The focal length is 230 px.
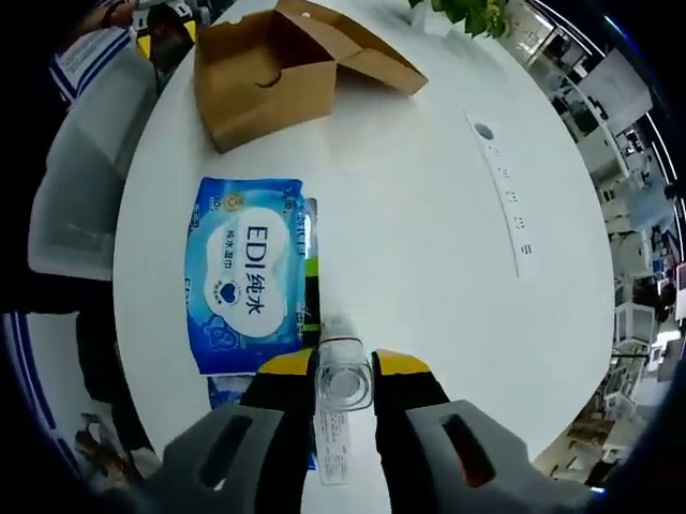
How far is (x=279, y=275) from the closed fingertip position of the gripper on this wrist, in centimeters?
9.3

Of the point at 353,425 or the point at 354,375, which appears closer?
the point at 354,375

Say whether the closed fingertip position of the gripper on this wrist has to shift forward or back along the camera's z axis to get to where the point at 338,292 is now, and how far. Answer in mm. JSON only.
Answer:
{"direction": "forward", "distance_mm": 93}

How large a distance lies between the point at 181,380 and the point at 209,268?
0.153 m

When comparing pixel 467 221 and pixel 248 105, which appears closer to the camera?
pixel 248 105

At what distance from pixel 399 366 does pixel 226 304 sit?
14.7cm

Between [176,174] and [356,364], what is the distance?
0.305 m

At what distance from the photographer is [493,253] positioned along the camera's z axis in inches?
9.83

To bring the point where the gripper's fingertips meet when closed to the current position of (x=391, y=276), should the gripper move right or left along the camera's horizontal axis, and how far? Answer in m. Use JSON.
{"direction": "right", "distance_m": 0.038}

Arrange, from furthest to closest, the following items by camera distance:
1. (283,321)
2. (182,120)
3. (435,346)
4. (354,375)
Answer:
(182,120) → (435,346) → (283,321) → (354,375)

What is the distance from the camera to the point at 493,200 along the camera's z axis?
26.6 cm

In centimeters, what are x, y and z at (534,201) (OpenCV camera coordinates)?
(32.9, -9.0, 28.1)

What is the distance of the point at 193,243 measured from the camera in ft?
0.575

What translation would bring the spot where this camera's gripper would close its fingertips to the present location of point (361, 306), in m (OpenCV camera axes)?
(0.006, -0.003, 0.093)

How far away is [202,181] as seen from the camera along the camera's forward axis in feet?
0.561

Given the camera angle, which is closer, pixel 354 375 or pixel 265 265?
pixel 354 375

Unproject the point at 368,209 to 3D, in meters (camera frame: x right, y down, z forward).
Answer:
(0.026, -0.048, 0.241)

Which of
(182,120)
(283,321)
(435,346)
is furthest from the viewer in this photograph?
(182,120)

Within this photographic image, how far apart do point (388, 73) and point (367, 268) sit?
0.238 meters

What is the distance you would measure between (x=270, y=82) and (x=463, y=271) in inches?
11.69

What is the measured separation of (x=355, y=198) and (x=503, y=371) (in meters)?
0.302

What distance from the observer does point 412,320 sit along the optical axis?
0.223 meters

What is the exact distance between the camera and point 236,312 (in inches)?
6.69

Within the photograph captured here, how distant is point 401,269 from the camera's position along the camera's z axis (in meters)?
0.232

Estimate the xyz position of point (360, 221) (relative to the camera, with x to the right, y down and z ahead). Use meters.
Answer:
(0.018, -0.035, 0.238)

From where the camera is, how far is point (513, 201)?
27.2 centimetres

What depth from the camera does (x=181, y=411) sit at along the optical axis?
17.1 cm
